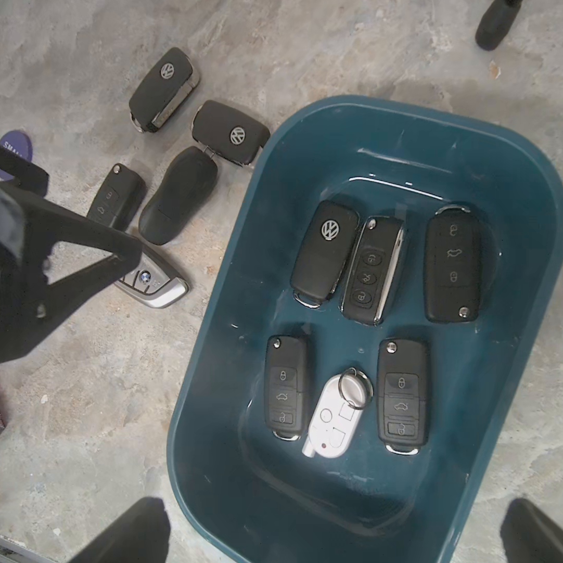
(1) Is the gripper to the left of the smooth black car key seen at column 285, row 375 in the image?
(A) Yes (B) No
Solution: B
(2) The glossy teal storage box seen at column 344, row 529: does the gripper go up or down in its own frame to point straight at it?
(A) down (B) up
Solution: A
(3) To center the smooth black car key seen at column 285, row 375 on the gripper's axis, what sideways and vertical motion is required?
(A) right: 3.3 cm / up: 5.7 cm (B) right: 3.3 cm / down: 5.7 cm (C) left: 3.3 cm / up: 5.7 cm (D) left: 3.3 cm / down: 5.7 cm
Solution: D
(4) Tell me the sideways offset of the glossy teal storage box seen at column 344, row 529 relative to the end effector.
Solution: Right: 0.8 cm.
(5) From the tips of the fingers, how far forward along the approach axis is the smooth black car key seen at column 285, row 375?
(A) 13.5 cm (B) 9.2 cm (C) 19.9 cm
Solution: A
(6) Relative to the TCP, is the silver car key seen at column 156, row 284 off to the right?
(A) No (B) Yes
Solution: A
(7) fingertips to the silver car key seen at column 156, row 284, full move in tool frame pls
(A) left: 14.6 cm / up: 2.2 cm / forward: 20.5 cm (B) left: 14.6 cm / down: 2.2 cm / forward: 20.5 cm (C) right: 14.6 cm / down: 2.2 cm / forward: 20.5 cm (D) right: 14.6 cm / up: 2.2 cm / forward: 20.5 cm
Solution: B
